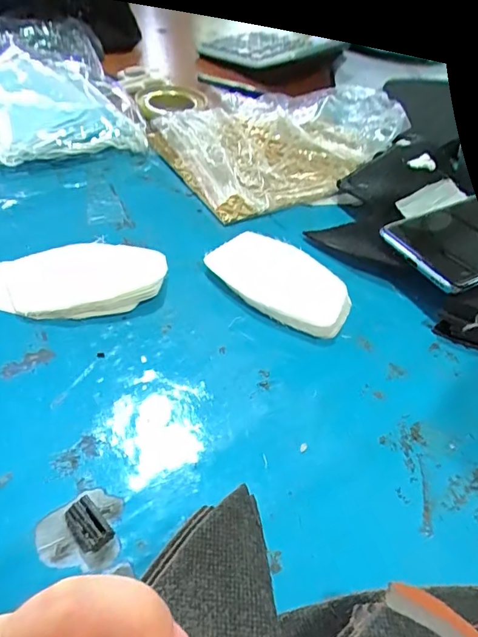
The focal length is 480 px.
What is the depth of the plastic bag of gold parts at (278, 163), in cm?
44.4
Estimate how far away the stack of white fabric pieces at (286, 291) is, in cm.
31.7
